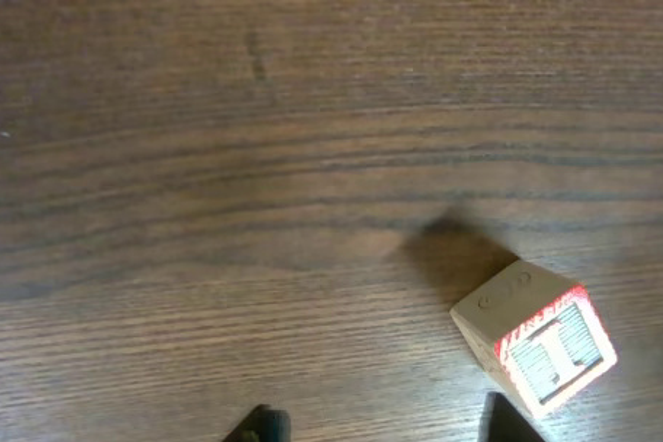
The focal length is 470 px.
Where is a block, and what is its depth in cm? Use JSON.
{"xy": [527, 319], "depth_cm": 12.7}
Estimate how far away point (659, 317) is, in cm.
17.3
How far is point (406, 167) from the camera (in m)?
0.141
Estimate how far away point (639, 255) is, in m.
0.165
